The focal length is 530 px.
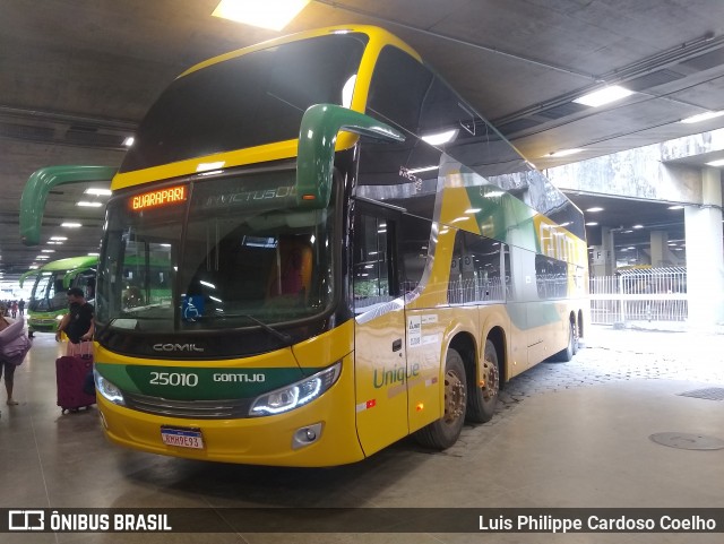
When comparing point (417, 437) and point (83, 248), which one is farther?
point (83, 248)

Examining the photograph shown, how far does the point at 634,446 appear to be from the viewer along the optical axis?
6082 millimetres

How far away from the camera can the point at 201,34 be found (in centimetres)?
711

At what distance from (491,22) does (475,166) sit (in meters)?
1.93

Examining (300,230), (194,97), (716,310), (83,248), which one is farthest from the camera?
(83,248)

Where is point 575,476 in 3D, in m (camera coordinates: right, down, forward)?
(2.06, 1.98, 5.12)

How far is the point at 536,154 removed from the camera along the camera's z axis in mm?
13758

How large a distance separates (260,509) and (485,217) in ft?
15.2

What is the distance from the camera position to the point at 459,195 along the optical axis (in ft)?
20.8

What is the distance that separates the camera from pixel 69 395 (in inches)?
312

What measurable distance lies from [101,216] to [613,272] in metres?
33.0

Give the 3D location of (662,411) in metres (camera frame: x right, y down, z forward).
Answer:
(4.38, 2.03, 7.71)

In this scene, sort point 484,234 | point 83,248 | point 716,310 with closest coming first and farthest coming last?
1. point 484,234
2. point 716,310
3. point 83,248

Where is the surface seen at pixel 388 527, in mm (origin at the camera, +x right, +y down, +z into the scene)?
(202, 1940, 4016)

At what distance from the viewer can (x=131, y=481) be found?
16.6ft

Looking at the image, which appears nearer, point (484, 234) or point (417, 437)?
point (417, 437)

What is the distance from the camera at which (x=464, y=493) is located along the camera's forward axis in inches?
184

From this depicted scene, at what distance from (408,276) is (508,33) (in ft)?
14.4

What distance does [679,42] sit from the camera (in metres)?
7.77

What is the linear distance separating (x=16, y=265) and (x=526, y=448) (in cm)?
5378

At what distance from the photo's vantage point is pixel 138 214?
4.68m

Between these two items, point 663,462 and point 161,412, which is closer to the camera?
point 161,412

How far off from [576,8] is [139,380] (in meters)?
6.68
